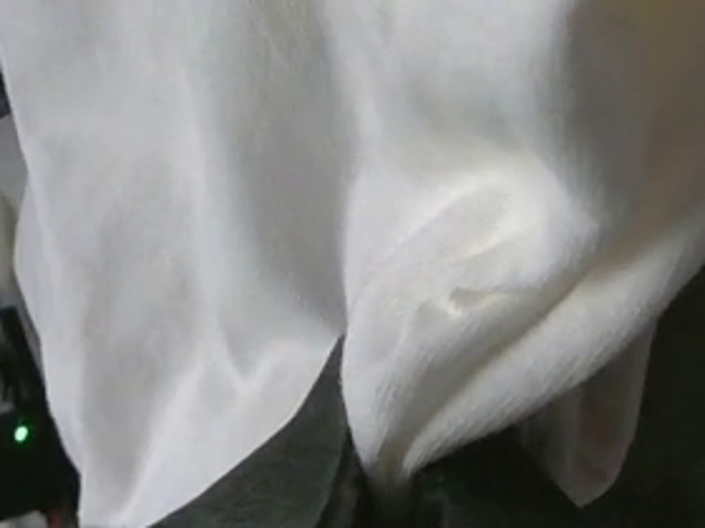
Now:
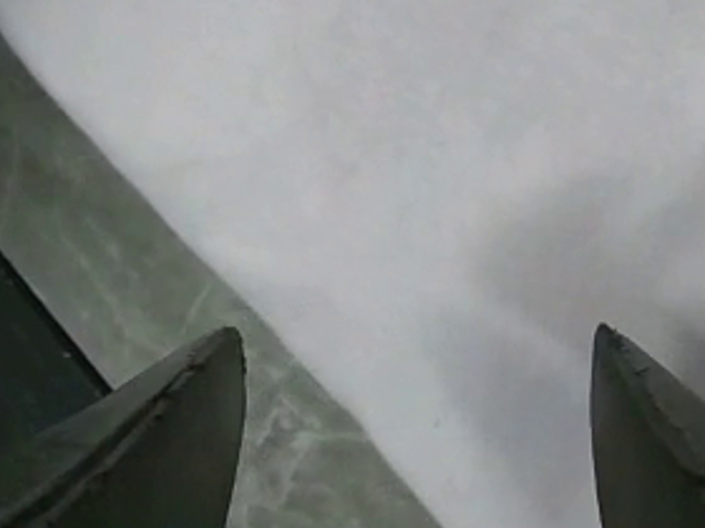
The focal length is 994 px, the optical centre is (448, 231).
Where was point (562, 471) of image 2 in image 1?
out of view
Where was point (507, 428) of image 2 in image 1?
out of view
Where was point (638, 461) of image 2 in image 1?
on the gripper
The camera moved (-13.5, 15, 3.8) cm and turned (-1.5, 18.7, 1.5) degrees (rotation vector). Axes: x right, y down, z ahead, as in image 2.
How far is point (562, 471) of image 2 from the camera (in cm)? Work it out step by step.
Match in image 1: out of view, so can't triangulate
Depth by eye ≈ 16.8 cm
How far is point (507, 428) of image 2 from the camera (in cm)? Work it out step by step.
Match in image 1: out of view, so can't triangulate
Depth by eye ≈ 17.4 cm
